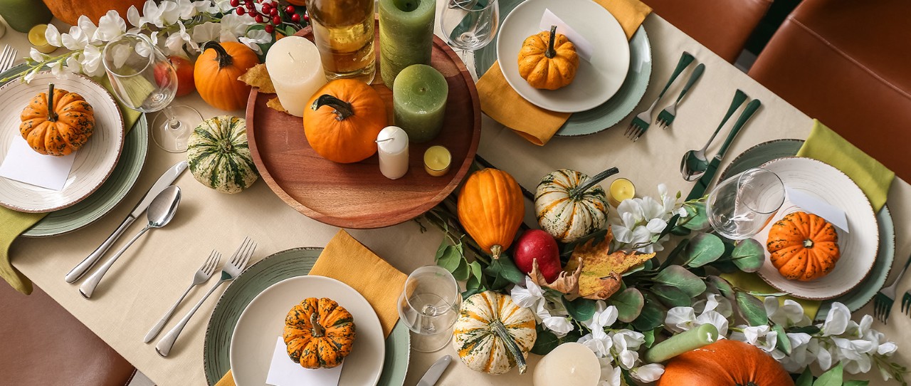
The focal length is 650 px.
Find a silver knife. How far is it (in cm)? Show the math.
Location: (127, 220)
Endpoints: (68, 282), (185, 161)
Apparent size = sqrt((185 - 68)^2 + (282 - 161)^2) = 168 px
Physical size: about 23.2 cm
Depth = focal length * physical size / apparent size = 650 * 23.2 / 168 = 89.8 cm
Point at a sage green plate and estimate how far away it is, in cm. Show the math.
Location: (881, 218)
Endpoints: (757, 145), (881, 288)
Apparent size = sqrt((881 - 757)^2 + (288 - 145)^2) = 189 px
Physical size: about 26.3 cm
Depth = focal length * physical size / apparent size = 650 * 26.3 / 189 = 90.4 cm
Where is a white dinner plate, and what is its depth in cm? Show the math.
Location: (848, 241)
Endpoints: (814, 161), (838, 294)
Apparent size = sqrt((838 - 814)^2 + (294 - 161)^2) = 135 px
Physical size: about 18.8 cm
Depth = focal length * physical size / apparent size = 650 * 18.8 / 135 = 90.5 cm
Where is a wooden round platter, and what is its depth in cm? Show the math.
Location: (364, 176)
Endpoints: (263, 178), (480, 134)
Apparent size = sqrt((480 - 263)^2 + (178 - 134)^2) = 221 px
Physical size: about 29.5 cm
Depth = focal length * physical size / apparent size = 650 * 29.5 / 221 = 86.8 cm
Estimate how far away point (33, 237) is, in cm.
88.3
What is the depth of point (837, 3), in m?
1.191
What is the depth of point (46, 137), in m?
0.863
